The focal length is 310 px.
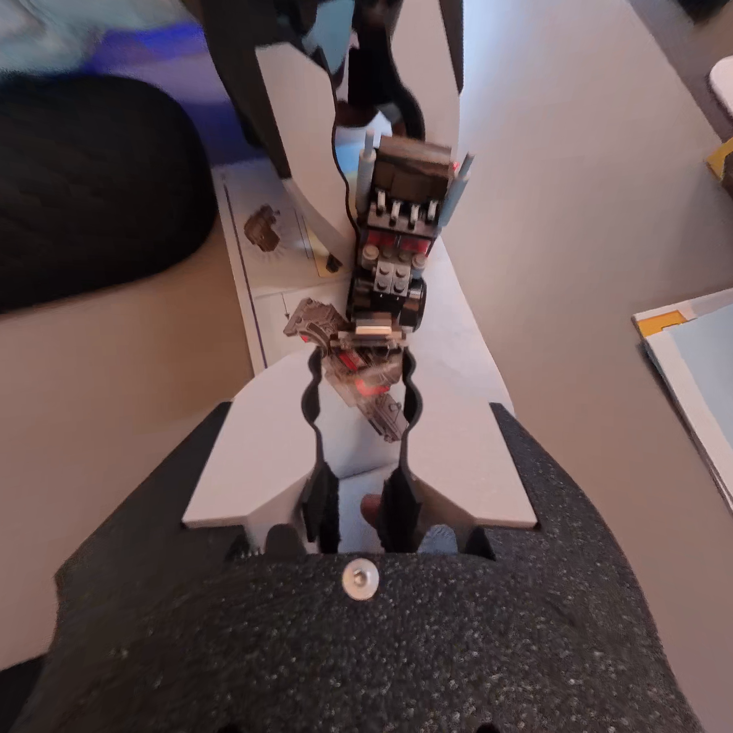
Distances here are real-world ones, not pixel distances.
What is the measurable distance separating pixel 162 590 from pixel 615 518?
199 millimetres

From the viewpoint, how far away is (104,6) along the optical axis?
0.476 feet

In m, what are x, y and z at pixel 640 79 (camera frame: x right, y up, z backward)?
(0.215, 0.225, -0.241)

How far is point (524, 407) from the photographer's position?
16.9cm

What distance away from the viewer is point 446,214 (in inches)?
5.64

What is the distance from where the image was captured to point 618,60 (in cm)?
24.4

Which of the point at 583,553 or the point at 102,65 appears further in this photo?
the point at 102,65

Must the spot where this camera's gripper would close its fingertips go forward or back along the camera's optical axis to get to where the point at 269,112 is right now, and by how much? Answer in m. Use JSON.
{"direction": "back", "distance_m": 0.024}

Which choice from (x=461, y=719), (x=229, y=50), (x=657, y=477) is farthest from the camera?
(x=657, y=477)

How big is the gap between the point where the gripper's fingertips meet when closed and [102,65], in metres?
0.258

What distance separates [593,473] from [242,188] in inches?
10.13

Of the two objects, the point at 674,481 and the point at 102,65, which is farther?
the point at 102,65

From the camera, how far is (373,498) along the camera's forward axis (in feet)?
0.492

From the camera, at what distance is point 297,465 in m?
0.074

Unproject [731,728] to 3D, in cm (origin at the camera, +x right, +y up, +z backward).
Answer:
(16.5, -16.4, -13.9)

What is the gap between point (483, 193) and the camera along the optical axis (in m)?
0.202

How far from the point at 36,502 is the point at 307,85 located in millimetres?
212

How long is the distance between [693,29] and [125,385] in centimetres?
50.8

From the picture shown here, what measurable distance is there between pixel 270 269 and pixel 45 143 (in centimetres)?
12.8

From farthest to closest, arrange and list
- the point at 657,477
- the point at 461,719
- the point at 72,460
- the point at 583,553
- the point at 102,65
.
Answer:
the point at 102,65
the point at 657,477
the point at 72,460
the point at 583,553
the point at 461,719

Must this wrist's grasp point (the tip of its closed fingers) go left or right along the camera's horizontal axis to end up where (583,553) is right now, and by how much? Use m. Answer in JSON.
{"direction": "right", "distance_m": 0.043}

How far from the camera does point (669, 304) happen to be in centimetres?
19.4

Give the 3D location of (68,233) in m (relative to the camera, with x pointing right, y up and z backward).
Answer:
(-0.145, 0.064, -0.149)

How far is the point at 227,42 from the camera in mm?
107

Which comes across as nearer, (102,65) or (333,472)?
(333,472)

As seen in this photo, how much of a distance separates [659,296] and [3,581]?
370mm

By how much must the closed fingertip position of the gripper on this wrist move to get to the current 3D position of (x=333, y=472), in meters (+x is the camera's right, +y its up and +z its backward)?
(-0.014, -0.060, -0.006)
